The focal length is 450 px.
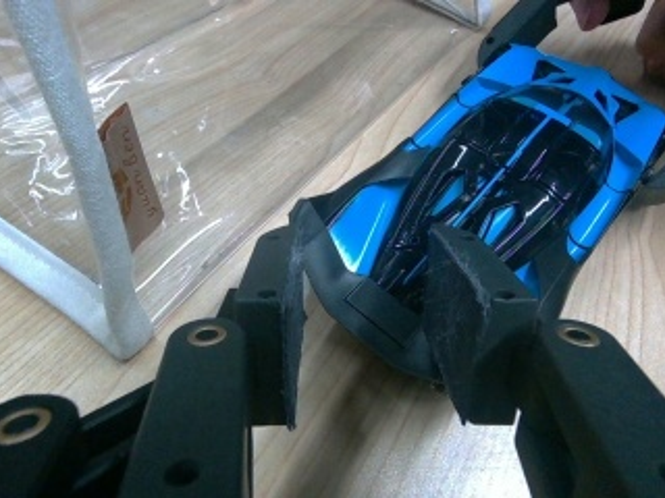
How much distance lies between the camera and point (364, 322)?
100 millimetres

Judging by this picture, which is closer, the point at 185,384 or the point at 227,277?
the point at 185,384

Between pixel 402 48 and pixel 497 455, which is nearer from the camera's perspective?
pixel 497 455

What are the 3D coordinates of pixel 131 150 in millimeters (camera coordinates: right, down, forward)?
(-45, -22, 100)

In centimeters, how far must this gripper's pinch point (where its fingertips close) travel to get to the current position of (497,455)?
5.6

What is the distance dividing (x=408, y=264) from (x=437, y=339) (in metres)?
0.02

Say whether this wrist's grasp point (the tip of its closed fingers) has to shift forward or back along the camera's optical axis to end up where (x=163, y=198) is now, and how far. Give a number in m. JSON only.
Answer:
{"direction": "forward", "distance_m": 0.038}

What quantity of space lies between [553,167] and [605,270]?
0.05 metres

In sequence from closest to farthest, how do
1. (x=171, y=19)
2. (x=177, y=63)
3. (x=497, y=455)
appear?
1. (x=497, y=455)
2. (x=177, y=63)
3. (x=171, y=19)

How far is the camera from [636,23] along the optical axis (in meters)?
0.28

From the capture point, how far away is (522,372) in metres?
0.07

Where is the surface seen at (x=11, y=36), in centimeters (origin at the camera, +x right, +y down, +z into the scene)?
(-14.2, -9.4, 19.6)

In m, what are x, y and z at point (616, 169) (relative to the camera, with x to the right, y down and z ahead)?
(0.089, -0.025, 0.142)

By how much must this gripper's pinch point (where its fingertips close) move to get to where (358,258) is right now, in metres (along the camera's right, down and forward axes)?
(-0.001, -0.005, -0.006)

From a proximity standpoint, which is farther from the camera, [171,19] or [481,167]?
[171,19]

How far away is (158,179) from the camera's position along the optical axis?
156 millimetres

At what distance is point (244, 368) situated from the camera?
0.201 ft

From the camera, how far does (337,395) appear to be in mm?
118

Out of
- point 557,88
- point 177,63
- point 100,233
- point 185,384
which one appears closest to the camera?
point 185,384

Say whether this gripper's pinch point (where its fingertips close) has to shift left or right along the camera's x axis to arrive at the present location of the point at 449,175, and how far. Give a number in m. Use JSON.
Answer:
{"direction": "right", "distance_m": 0.024}

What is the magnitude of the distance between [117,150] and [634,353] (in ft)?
0.50

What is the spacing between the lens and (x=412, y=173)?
0.12 meters

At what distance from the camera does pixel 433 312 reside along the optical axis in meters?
0.09

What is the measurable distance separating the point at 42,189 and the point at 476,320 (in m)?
0.14

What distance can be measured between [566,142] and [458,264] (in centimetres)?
8.8

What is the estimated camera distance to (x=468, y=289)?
0.08m

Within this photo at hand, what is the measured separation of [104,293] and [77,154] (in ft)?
0.12
